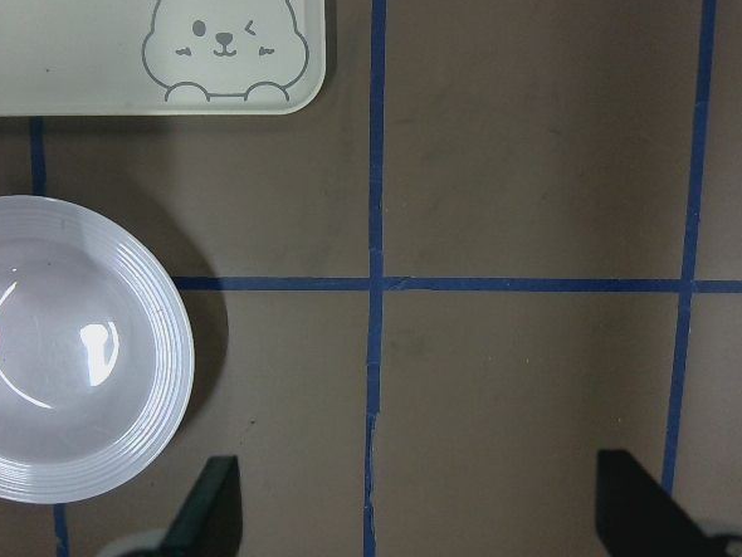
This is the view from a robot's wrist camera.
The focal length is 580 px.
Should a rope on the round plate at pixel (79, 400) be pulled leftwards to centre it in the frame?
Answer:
no
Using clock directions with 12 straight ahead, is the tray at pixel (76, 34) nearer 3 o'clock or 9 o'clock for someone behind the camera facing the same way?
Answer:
9 o'clock
